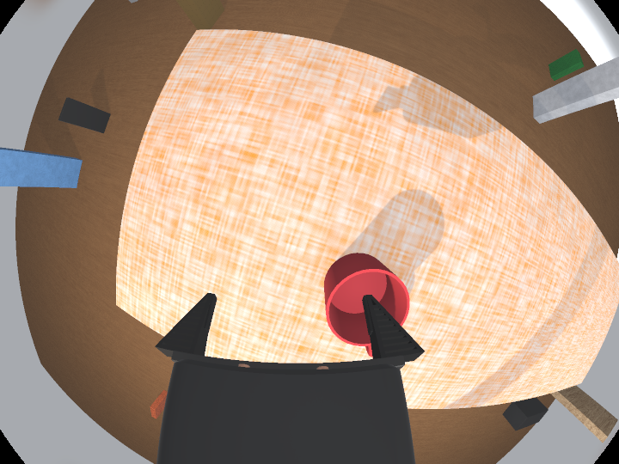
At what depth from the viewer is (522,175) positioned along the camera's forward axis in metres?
0.261

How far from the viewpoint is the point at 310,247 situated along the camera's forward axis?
0.285 metres

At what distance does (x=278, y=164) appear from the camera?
0.907ft

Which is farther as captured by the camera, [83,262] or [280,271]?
[83,262]

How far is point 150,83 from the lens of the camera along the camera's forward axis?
1125 mm

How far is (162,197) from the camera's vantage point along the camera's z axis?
28.6cm

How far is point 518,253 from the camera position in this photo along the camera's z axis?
0.274 meters

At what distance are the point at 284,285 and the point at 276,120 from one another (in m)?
0.216

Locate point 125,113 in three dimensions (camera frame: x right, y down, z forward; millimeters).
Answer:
(-1371, -883, 1152)

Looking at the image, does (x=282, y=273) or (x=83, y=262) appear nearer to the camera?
(x=282, y=273)

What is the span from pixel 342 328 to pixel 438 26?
2.030 meters

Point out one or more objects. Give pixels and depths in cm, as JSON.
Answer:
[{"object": "mug", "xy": [352, 295], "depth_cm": 28.6}]

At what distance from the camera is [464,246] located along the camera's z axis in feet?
0.910

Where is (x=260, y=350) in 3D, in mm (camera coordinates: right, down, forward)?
(-74, 176, 304)

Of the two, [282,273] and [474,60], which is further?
[474,60]

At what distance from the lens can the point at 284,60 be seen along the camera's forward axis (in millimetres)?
260

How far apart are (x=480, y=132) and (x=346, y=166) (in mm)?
228

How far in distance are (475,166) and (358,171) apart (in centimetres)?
18.6
